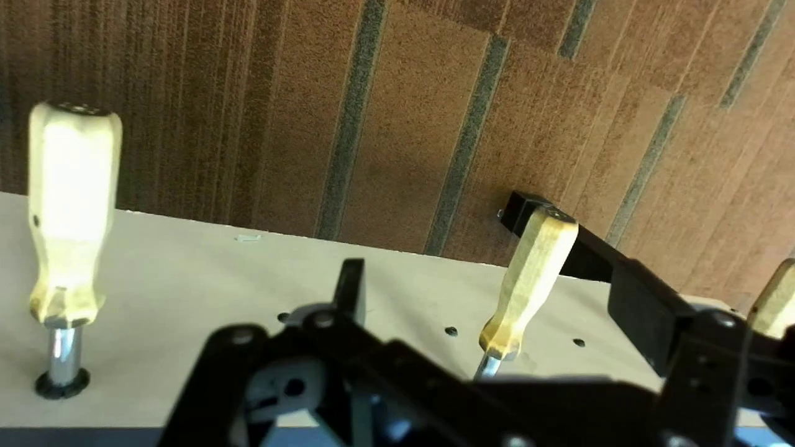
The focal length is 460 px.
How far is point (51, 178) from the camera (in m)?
0.22
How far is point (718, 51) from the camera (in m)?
1.31
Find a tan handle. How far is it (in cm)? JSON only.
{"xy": [548, 239], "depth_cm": 32.3}
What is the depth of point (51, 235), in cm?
23.2
